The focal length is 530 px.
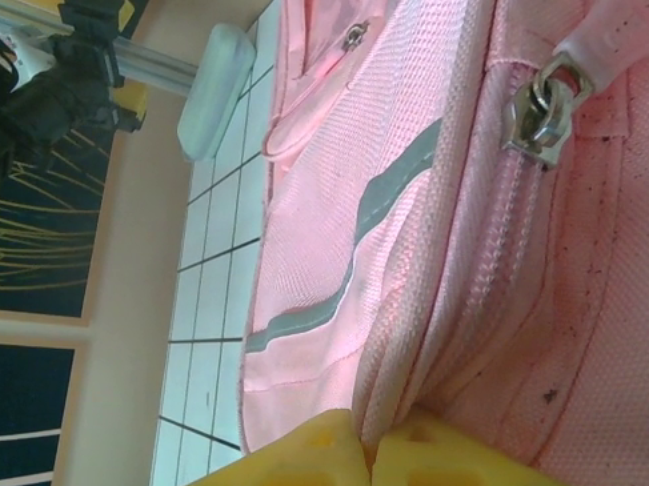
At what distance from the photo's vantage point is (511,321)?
9.1 cm

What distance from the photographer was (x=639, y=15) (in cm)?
10.6

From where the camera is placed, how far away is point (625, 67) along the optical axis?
103mm

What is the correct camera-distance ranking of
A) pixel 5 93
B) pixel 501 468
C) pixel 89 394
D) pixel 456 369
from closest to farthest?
pixel 501 468, pixel 456 369, pixel 5 93, pixel 89 394

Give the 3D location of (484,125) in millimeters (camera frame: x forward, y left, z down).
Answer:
(87, -27, -20)

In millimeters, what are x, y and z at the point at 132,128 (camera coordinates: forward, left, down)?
(639, 227, -136)

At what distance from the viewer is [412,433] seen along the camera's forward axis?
8.0cm

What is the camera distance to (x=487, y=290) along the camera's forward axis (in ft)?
0.276

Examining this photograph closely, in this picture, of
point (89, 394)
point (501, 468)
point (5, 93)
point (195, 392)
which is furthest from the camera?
point (89, 394)

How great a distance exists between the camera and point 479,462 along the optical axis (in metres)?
0.069

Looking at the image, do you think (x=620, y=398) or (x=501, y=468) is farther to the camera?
(x=620, y=398)

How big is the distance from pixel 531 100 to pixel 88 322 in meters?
0.760

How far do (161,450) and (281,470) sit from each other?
697 mm

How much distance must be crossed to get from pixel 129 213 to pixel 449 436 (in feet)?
2.577

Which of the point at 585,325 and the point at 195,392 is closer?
the point at 585,325

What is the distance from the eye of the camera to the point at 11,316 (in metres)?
0.705

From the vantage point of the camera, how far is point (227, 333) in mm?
567

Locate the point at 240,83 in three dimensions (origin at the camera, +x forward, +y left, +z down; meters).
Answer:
(0.660, 0.103, -0.198)

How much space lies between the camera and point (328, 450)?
7.5 cm

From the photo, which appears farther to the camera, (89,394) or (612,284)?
(89,394)

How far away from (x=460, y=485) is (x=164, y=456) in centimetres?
68.9

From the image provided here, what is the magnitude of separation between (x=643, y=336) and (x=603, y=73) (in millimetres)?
51

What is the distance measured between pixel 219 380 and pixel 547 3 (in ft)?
1.719
